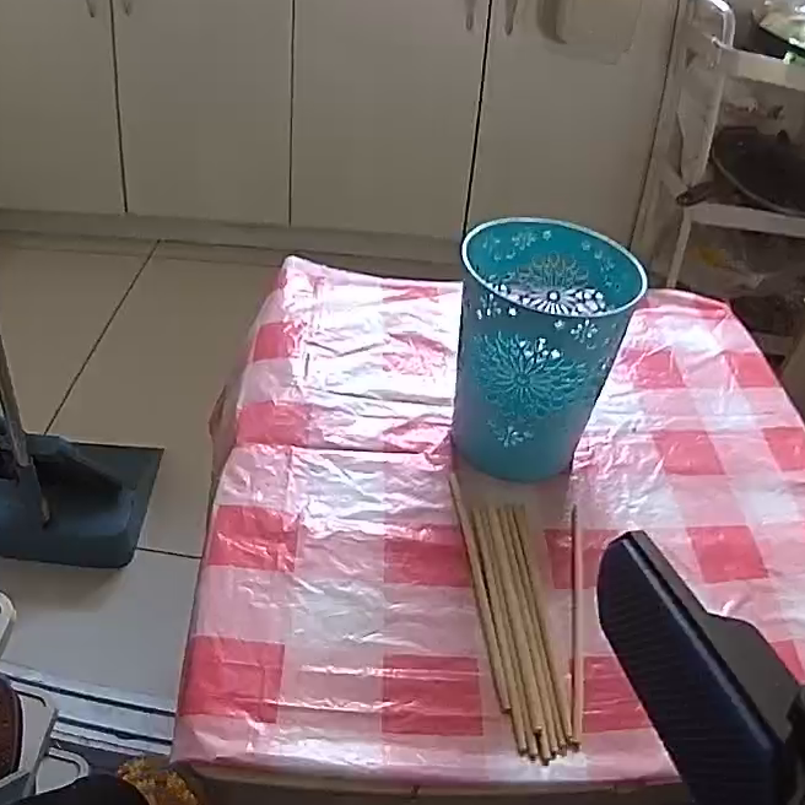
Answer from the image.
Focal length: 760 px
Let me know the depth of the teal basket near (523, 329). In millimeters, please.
The camera is 455 mm from the teal basket near (523, 329).
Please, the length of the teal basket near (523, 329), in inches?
Maybe 7.6 in.
